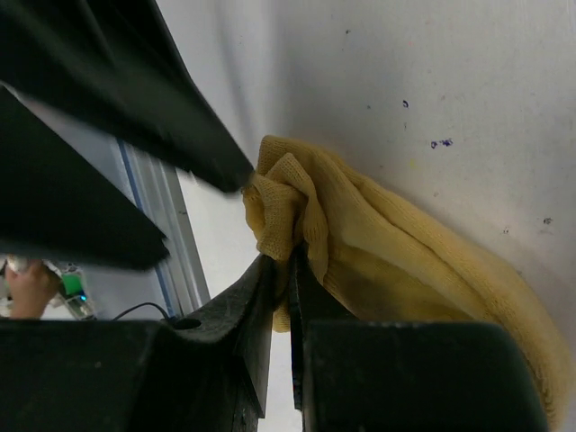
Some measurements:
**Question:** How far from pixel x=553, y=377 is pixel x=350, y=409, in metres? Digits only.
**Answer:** 0.085

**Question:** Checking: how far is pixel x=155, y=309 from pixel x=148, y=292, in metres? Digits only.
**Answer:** 0.017

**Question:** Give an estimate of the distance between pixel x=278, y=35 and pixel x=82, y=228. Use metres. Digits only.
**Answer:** 0.098

